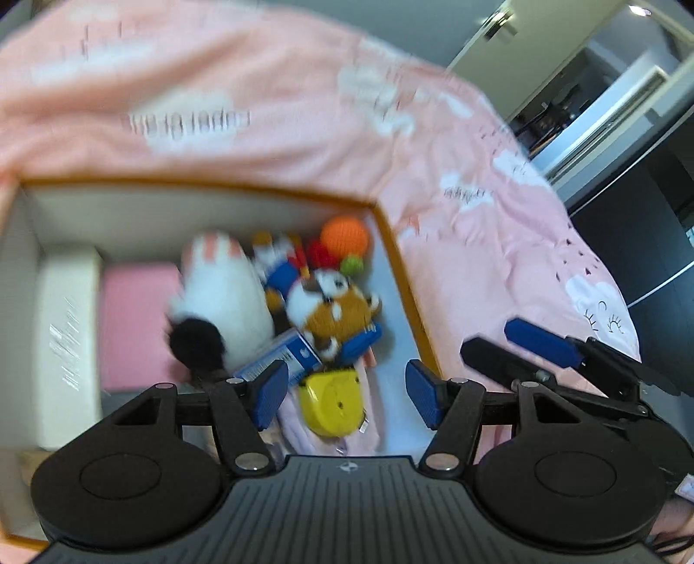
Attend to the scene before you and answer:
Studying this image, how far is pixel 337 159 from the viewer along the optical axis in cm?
39.7

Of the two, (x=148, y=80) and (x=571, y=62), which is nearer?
(x=148, y=80)

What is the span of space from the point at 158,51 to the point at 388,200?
39.9cm

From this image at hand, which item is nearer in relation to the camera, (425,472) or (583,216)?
(425,472)

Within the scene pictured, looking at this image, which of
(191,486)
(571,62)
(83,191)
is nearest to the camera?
(191,486)

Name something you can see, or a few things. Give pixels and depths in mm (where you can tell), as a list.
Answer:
- white carton (65, 339)
- orange-rimmed cardboard box (195, 185): 196 mm
- pink bedspread (477, 269): 341 mm
- orange knitted ball (344, 236): 271 mm

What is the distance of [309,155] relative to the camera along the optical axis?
14.79 inches

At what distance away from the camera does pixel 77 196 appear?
0.16 metres

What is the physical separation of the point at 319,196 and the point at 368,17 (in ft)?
6.07

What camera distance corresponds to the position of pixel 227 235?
251 millimetres

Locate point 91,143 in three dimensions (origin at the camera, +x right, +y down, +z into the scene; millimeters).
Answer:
(-286, -164, 248)

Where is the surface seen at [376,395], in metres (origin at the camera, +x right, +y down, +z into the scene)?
(0.026, 0.092, 0.271)

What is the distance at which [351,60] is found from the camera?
474 mm

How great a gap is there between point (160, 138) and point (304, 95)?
0.21 m

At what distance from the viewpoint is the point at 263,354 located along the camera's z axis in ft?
0.73

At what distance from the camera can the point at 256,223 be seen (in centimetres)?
25.7

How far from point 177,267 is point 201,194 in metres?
0.07

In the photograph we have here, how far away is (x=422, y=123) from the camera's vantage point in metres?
0.67
